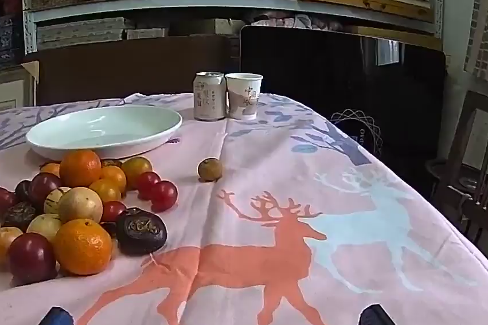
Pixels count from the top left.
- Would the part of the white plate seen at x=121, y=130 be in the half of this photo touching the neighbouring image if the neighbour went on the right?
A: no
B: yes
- A: no
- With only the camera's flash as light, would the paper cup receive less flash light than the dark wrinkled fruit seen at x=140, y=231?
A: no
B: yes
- B: yes
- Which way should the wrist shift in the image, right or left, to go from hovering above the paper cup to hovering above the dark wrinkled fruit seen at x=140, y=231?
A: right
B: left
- B: left
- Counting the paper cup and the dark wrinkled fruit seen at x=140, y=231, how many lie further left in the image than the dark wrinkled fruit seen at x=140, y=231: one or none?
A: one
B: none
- B: none
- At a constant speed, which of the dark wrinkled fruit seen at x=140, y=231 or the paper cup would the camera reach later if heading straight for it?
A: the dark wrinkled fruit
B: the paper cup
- B: the paper cup
